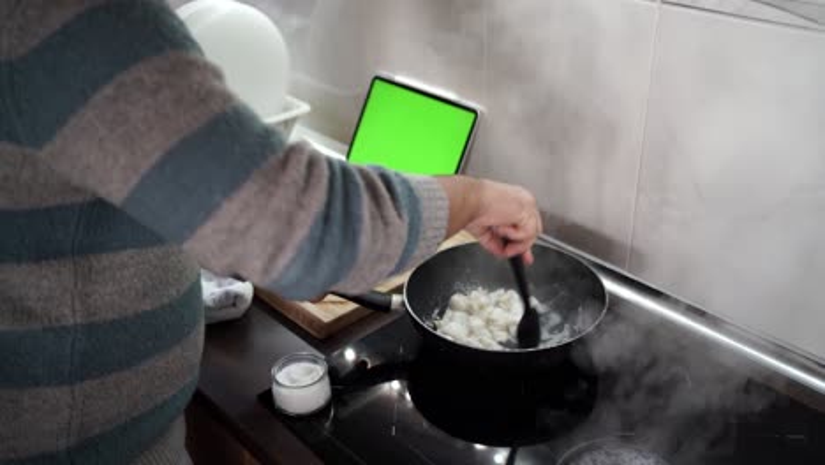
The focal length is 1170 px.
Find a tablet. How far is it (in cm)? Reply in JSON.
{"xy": [413, 129], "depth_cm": 187.3}
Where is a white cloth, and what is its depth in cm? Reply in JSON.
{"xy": [224, 296], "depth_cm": 161.8}
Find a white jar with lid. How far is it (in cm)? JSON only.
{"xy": [300, 384], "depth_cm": 145.2}
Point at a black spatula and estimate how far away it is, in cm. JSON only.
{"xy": [529, 312], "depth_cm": 155.7}
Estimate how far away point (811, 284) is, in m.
1.449
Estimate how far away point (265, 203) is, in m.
1.099
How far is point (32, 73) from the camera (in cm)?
106.1
